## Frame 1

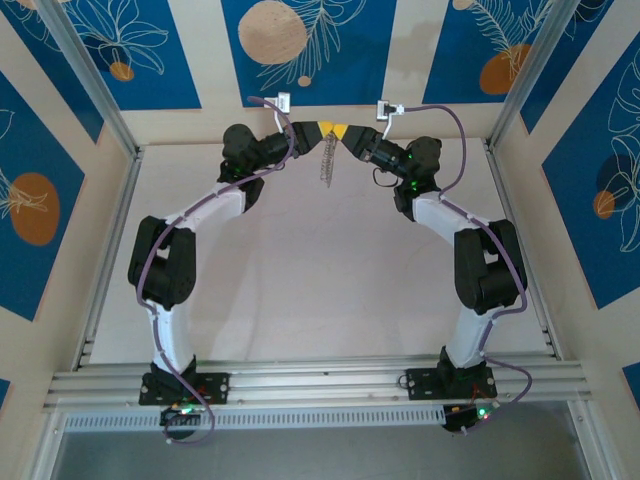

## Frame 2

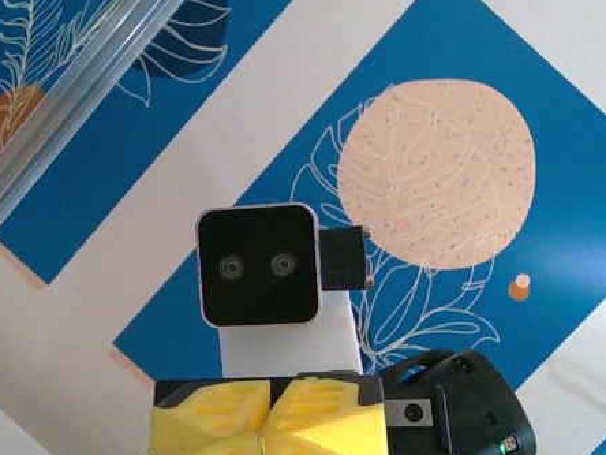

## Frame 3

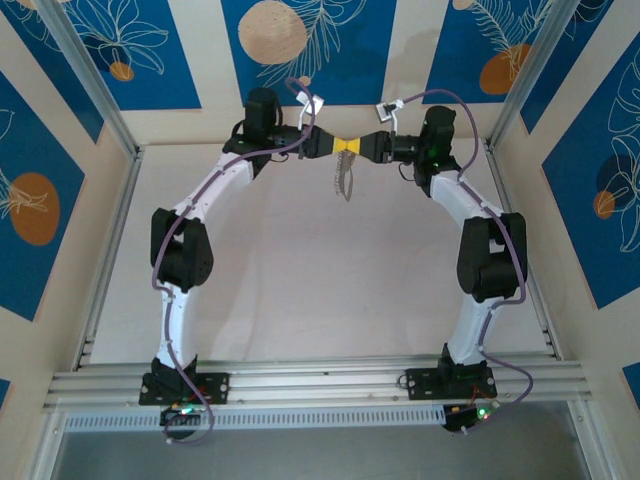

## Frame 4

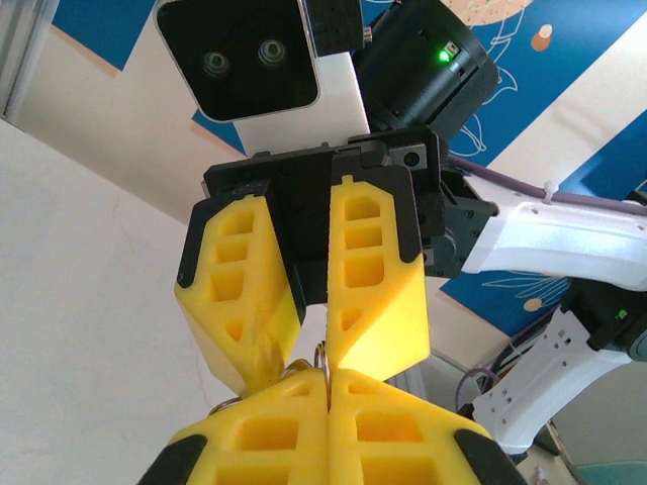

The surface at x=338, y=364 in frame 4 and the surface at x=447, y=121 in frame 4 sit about 174 millimeters from each other.
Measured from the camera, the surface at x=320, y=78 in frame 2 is 672 millimeters away.
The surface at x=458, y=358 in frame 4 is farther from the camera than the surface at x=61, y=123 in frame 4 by 294 millimeters.
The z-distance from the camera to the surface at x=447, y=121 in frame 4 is 218 millimeters.
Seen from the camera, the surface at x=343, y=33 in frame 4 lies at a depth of 122 millimeters.
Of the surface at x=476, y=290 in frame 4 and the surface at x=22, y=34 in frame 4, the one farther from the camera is the surface at x=476, y=290 in frame 4.
